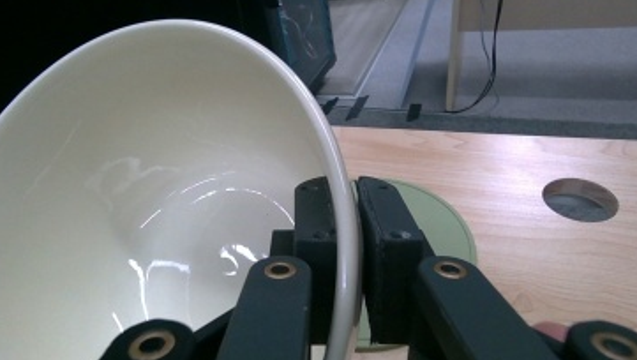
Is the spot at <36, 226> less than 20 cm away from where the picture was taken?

yep

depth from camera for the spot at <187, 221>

around 17.0 cm

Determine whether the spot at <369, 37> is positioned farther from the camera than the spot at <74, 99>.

yep

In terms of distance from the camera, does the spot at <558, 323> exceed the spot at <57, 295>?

yep

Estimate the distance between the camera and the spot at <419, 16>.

around 241.2 cm

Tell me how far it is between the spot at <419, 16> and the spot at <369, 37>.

around 40.2 cm

